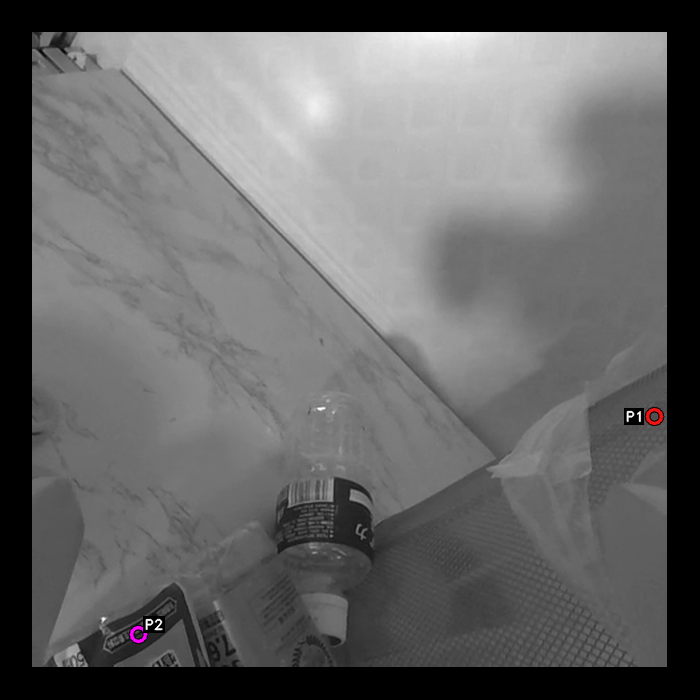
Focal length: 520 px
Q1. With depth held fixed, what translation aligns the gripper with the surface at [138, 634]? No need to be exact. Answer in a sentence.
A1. The horizontal and vertical correction to target the surface at [138, 634] is 0.08 meters left and 0.13 meters down.

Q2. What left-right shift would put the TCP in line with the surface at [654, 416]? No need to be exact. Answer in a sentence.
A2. With respect to the gripper tips, the lateral displacement of the surface at [654, 416] is 0.14 meters right.

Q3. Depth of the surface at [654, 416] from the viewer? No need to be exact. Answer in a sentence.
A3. The surface at [654, 416] appears at a camera distance of 0.23 meters.

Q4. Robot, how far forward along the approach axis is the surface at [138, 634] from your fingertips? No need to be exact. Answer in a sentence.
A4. The forward offset of the surface at [138, 634] from the gripper's fingertips along the approach axis is 0.05 meters.

